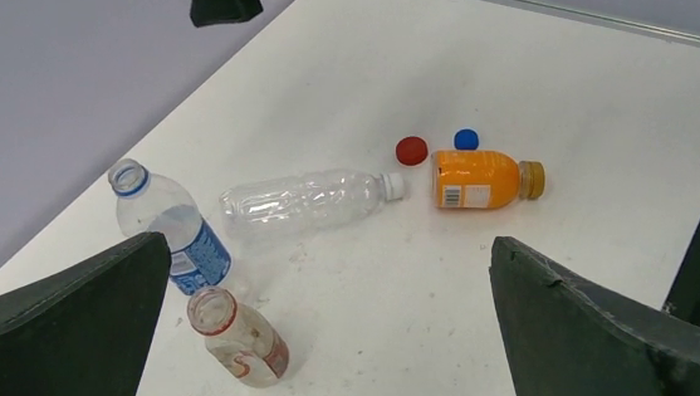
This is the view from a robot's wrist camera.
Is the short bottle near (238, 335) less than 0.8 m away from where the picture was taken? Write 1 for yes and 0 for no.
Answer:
1
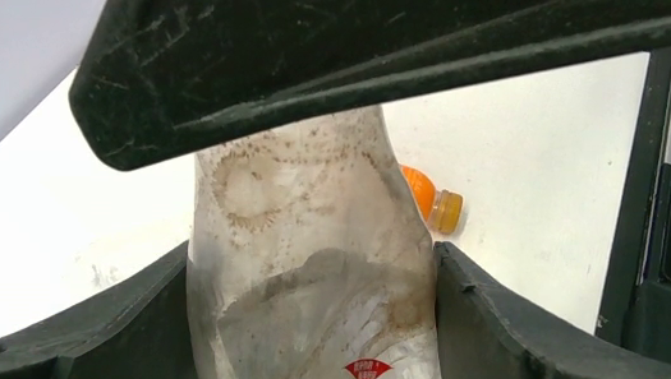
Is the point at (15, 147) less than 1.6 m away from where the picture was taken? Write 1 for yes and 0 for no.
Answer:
1
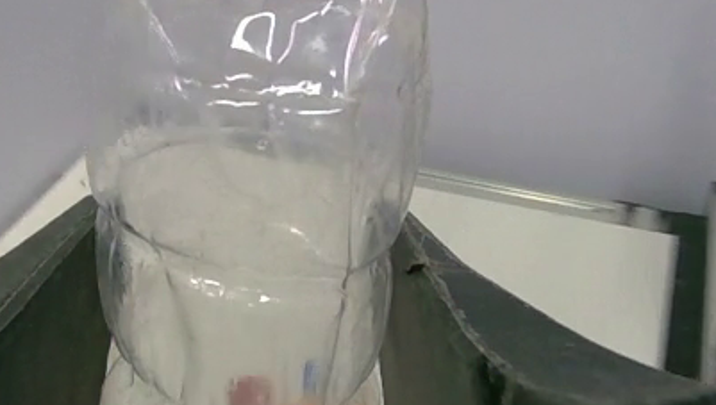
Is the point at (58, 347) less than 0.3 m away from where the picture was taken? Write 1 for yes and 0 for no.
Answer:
1
